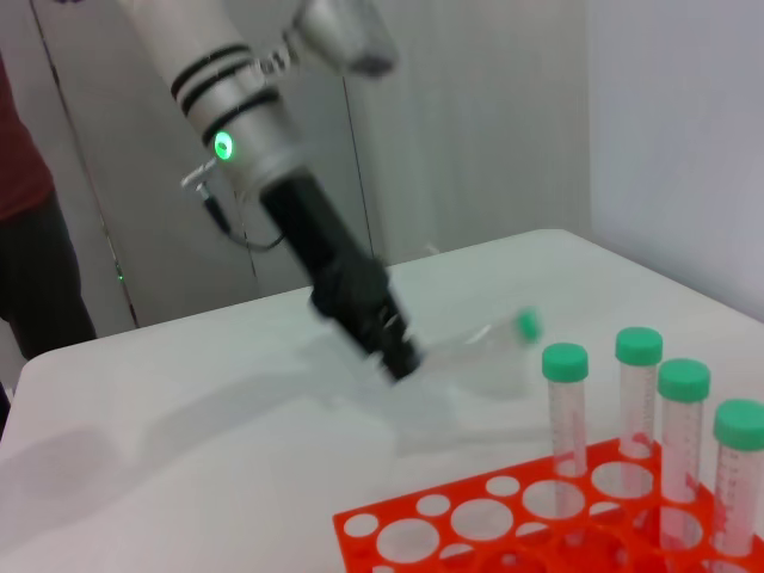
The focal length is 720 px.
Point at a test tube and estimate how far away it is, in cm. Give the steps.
Location: (638, 345)
Endpoints: (639, 327), (639, 457)
Span in pixels = 457 − 327 = 130 px
True span ≈ 7.4 cm
Distance from the camera = focal length × true span / span in pixels = 720 × 7.4 / 130 = 41.0 cm
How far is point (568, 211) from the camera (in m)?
0.951
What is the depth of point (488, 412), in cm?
56.5
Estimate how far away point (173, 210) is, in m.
1.782
